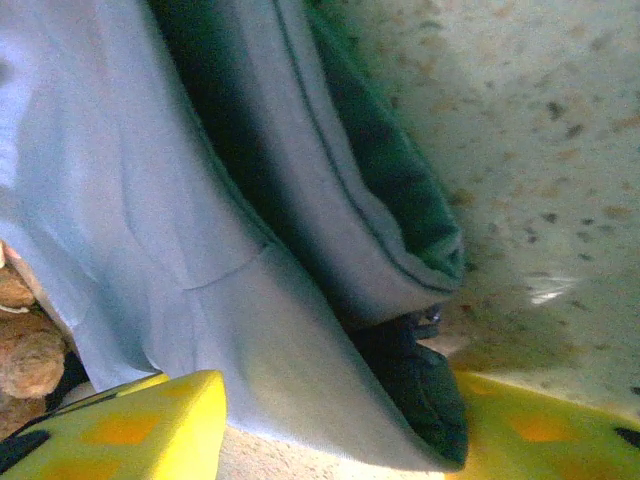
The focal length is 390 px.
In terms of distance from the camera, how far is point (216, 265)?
3.73 inches

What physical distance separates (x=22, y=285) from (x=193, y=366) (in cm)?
54.0

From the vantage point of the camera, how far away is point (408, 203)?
68 millimetres

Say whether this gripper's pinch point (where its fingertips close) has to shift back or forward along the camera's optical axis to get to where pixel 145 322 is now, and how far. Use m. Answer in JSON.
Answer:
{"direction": "forward", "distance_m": 0.084}

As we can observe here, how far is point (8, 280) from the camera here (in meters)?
0.53

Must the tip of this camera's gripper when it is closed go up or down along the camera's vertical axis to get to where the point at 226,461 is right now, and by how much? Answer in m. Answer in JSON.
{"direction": "down", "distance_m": 0.131}

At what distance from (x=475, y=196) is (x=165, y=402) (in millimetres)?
67

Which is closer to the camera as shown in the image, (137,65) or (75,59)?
(137,65)

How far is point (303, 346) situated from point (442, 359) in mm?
29

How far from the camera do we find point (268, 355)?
9.4cm

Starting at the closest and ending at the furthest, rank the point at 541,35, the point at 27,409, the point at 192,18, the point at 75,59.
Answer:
the point at 541,35 < the point at 192,18 < the point at 75,59 < the point at 27,409

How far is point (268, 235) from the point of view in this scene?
8.1 cm

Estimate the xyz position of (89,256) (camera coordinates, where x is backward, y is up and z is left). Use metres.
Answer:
(-0.191, -0.006, 0.114)

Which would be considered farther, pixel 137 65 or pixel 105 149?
pixel 105 149

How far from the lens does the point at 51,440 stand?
61 millimetres

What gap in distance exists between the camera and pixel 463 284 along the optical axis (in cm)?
7.3

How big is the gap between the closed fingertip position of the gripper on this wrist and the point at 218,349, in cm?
3.8

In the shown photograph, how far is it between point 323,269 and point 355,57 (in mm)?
38

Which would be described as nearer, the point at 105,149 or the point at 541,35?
the point at 541,35

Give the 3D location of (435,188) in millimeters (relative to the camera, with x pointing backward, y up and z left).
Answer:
(-65, 9, -19)

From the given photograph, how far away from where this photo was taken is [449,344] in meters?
0.08

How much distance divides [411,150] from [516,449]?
0.160ft

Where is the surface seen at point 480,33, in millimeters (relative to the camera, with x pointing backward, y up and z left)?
(-51, 28, -21)

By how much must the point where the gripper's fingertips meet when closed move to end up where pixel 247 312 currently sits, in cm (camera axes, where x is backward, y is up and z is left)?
(0.0, 1.8, 1.9)

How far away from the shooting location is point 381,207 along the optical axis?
66 millimetres

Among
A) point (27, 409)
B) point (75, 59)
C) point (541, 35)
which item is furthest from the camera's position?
point (27, 409)

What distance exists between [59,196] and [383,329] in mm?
173
